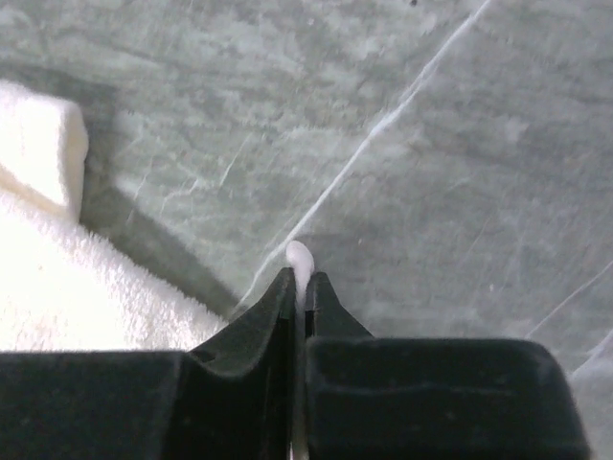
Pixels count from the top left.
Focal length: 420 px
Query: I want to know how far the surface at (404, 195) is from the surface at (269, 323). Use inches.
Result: 2.9 inches
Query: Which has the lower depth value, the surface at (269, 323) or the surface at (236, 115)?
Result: The surface at (269, 323)
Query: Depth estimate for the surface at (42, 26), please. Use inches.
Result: 5.5 inches
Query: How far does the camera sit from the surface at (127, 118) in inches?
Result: 5.7 inches
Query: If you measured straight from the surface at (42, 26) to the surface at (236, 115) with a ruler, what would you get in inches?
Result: 2.8 inches
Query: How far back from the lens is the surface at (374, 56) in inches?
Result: 5.3 inches
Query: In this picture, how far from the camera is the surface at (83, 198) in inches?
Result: 6.0 inches
